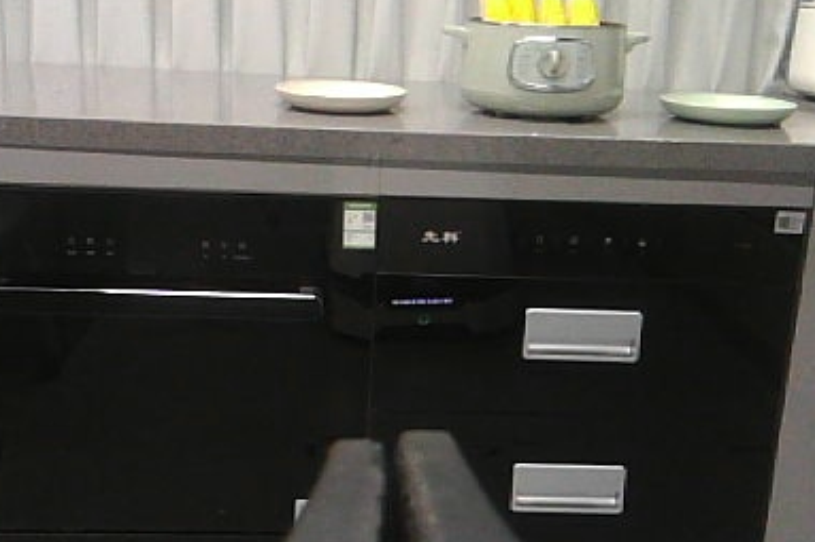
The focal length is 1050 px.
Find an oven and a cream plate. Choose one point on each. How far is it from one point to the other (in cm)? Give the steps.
Oven: at (145, 387), depth: about 144.3 cm
Cream plate: at (341, 98), depth: about 146.4 cm
Offset in the image plane: about 48.1 cm
Depth offset = 146.4 - 144.3 = 2.1 cm
Distance = sqrt(offset in the image plane^2 + depth offset^2) = sqrt(48.1^2 + 2.1^2) = 48.1 cm
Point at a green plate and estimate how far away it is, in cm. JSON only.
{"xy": [728, 111], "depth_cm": 150.7}
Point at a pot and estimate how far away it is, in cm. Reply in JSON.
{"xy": [541, 73], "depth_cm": 145.4}
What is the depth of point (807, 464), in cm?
152.7
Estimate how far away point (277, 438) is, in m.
1.48
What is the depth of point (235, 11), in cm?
193.9
